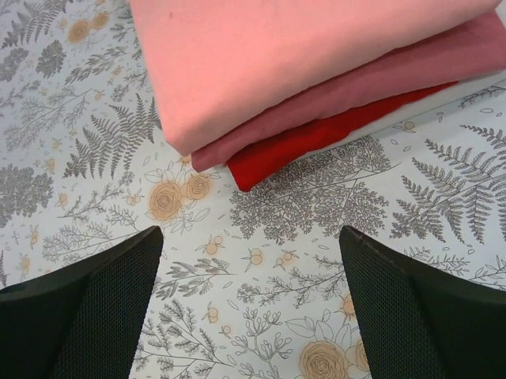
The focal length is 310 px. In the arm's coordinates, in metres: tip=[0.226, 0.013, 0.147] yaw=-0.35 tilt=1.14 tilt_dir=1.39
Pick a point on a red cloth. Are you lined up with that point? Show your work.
Red cloth: at (267, 155)
Where the gripper would land if lowered vertically: (304, 249)
Gap right in the image ≈ -0.018 m
Gap up in the image ≈ 0.072 m
Image right, in the arm's axes = (cos(yaw), sin(yaw)) = (cos(-0.35), sin(-0.35)) = (0.939, -0.343)
Image up, in the arm's axes = (-sin(yaw), cos(yaw)) = (0.343, 0.939)
Move = gap right × image right + gap up × image up = -0.018 × (0.939, -0.343) + 0.072 × (0.343, 0.939) = (0.008, 0.074) m
Target = tip + move = (0.226, 0.013) + (0.008, 0.074) = (0.234, 0.087) m
Distance to move = √(0.008² + 0.074²) = 0.074 m
Lined up (within 0.02 m)? 0.074 ≥ 0.02, so no
